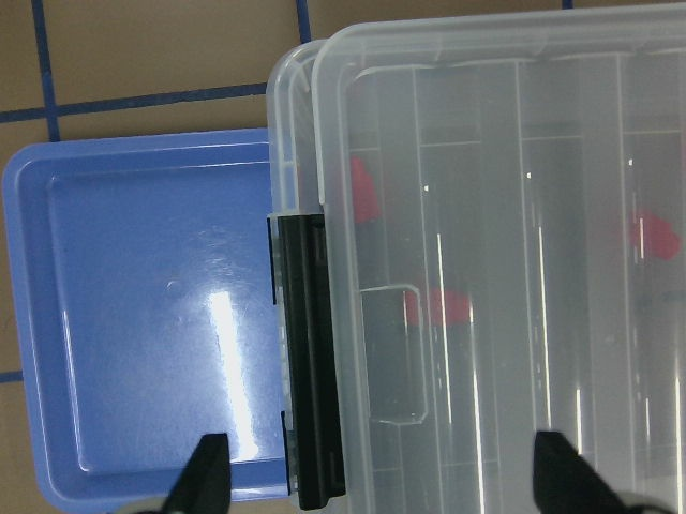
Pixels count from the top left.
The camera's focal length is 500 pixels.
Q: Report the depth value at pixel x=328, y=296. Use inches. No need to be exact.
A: About 12in.
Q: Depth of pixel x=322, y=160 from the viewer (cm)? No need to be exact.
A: Maybe 29cm.
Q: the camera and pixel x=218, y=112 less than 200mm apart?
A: No
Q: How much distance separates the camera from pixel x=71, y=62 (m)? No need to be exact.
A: Roughly 0.45m.
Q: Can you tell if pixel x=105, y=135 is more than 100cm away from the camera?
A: No
